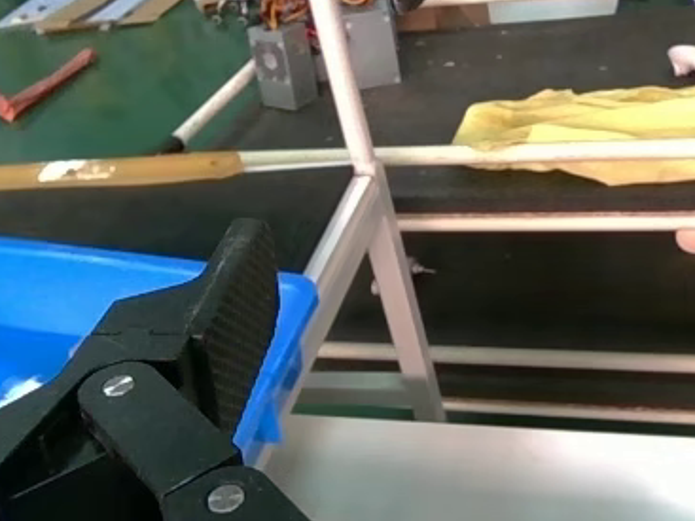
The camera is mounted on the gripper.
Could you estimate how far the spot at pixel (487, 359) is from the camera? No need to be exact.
152 centimeters
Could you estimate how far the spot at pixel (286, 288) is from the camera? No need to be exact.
55 centimeters
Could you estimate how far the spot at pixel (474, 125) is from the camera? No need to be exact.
120 centimeters
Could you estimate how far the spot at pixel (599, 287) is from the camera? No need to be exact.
155 centimeters
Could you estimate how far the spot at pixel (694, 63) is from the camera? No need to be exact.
124 centimeters
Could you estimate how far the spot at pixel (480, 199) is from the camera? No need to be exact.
115 centimeters
